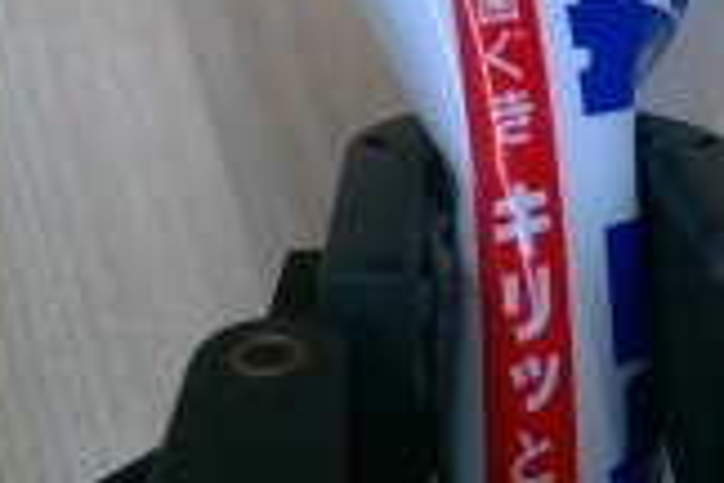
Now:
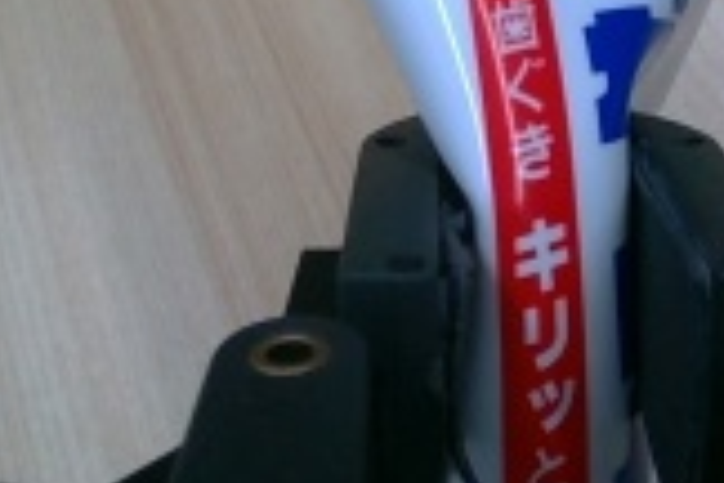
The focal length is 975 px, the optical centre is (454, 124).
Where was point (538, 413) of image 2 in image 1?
moved
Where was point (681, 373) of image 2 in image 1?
on the gripper
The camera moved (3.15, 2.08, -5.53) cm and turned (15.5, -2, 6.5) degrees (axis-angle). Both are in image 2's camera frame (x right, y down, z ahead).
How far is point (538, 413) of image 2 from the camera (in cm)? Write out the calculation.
Same point in image 1: it moved, so can't triangulate
Depth by eye ~ 8.7 cm
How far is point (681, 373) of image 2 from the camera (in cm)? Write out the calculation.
Same point in image 1: it moves with the camera, so can't triangulate
Depth by eye ~ 7.7 cm
